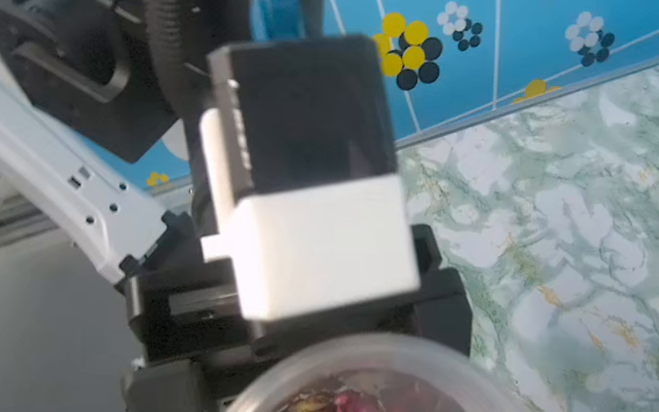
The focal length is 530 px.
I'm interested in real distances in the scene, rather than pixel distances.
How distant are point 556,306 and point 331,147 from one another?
1.334 ft

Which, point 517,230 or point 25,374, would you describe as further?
point 25,374

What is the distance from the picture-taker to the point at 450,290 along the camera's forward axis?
16.7cm

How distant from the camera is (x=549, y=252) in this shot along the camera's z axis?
478mm

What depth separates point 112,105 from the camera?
8.60 inches

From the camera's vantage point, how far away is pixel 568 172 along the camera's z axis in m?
0.540

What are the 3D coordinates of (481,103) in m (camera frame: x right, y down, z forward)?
(0.203, -0.121, 0.713)

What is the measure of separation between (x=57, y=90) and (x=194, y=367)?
13.5cm

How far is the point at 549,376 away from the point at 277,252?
0.376 metres

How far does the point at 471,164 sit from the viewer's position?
0.594m

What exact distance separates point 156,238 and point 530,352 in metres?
0.313

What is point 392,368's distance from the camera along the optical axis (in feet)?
0.303

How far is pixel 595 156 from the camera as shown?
542 mm

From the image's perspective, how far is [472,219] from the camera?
1.766 ft

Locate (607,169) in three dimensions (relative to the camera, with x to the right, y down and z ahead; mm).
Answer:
(280, -32, 525)

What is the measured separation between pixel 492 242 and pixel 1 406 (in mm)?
531

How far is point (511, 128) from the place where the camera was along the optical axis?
24.26 inches

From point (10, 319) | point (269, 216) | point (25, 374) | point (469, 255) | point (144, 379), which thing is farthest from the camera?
point (10, 319)

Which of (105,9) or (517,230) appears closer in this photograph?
(105,9)

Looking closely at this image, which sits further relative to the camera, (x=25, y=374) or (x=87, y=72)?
(x=25, y=374)

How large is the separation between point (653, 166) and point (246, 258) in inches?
21.09

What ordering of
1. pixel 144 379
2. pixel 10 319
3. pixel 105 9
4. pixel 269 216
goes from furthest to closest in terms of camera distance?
pixel 10 319
pixel 105 9
pixel 144 379
pixel 269 216

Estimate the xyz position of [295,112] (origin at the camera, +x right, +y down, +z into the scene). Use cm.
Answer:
(-0.5, -1.4, 9.0)
